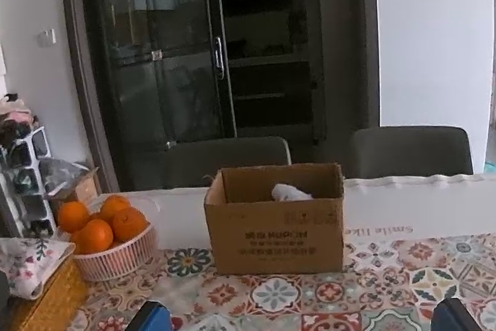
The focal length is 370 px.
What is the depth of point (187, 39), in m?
1.673
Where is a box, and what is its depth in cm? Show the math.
Pixel: (259, 235)
Opposite edges: (206, 220), (343, 217)
Span in pixels = √((343 − 206)² + (220 − 217)²) = 137 px
Real span ≈ 22.7 cm
Distance = focal length × real span / span in pixels = 370 × 22.7 / 137 = 61.3 cm
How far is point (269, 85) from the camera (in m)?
3.517
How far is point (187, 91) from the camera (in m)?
1.803
